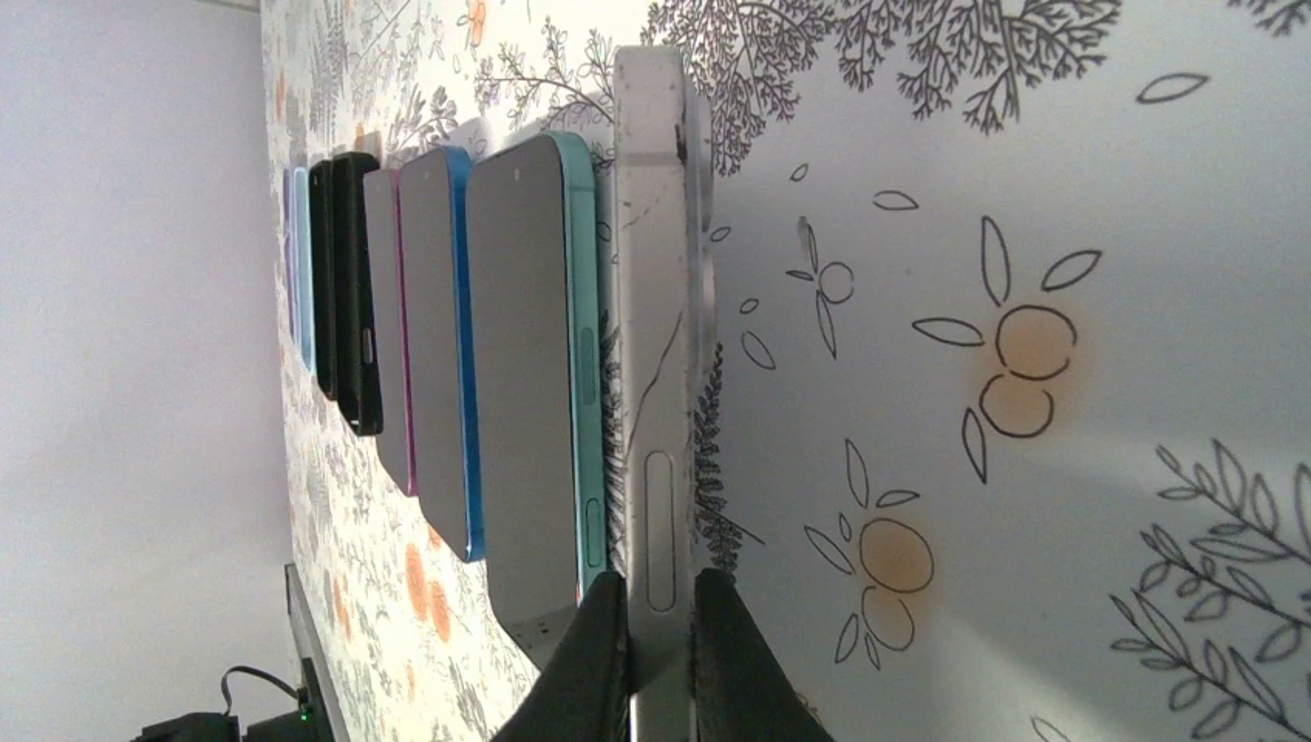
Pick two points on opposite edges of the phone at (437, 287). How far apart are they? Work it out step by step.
Physical span ≈ 14.5 cm
Edge pixels: (432, 150), (447, 543)
Span in pixels = √((447 - 432)² + (543 - 150)²) = 393 px
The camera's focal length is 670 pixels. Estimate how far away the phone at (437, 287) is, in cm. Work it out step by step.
Distance = focal length · physical span / span in pixels = 670 · 14.5 / 393 = 24.7 cm
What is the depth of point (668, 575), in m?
0.069
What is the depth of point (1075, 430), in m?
0.076
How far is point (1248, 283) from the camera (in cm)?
6.2
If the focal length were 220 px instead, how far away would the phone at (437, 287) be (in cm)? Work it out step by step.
Distance = focal length · physical span / span in pixels = 220 · 14.5 / 393 = 8.1 cm
